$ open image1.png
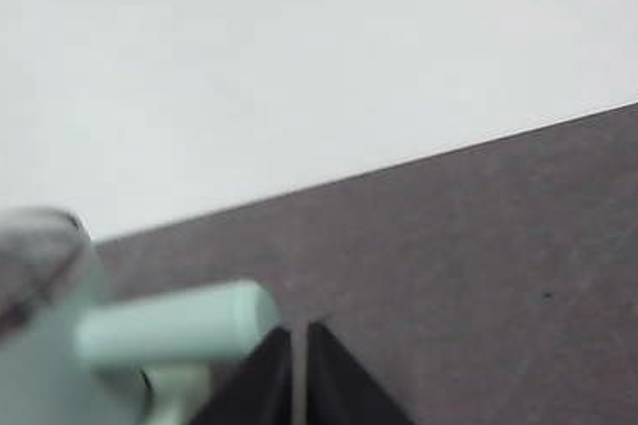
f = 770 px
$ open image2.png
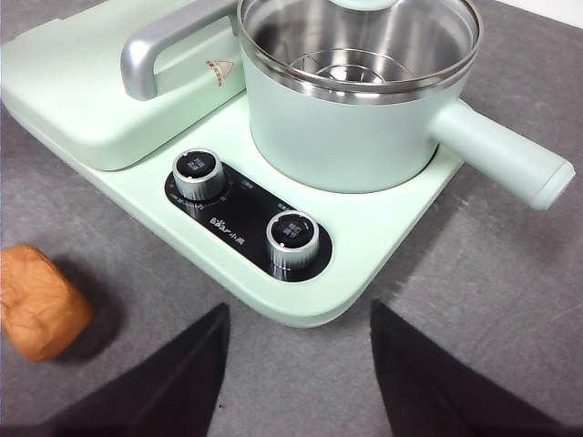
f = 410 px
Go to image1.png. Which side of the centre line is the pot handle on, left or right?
left

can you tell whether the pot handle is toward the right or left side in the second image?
right

